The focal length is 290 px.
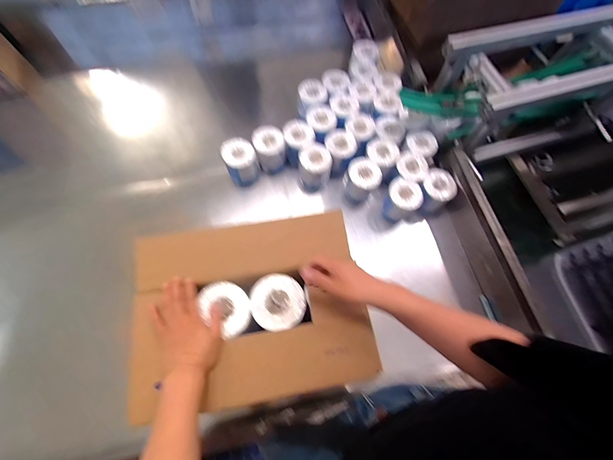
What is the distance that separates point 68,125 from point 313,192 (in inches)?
45.96

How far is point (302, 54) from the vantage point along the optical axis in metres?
1.441

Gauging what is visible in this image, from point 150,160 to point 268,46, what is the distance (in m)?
0.813

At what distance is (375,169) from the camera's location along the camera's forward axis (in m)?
0.905

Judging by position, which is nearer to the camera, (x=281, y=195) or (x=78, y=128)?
(x=281, y=195)

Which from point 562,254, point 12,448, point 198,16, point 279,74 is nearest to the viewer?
point 12,448

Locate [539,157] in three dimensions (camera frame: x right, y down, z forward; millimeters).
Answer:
(1740, -540, 2186)

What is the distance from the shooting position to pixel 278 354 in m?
0.493

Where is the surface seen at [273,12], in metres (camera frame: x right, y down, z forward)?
(-0.146, -0.962, 1.295)

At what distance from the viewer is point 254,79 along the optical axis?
151.2 centimetres

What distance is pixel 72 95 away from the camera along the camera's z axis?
49.38 inches

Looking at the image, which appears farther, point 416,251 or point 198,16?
point 198,16

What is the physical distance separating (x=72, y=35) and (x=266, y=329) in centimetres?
148.1

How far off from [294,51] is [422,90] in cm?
71.3

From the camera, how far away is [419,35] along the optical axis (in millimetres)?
1075

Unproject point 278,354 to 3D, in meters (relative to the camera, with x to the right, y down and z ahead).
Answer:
(-0.047, 0.209, 0.494)

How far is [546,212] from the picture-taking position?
6.710 feet

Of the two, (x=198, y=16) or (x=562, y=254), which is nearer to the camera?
(x=562, y=254)

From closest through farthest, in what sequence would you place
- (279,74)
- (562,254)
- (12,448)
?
(12,448) → (562,254) → (279,74)

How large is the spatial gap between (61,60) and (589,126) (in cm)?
217.2

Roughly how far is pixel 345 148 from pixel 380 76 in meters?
0.353

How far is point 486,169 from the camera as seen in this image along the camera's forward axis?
207.8 cm

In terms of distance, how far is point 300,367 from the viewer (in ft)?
1.592
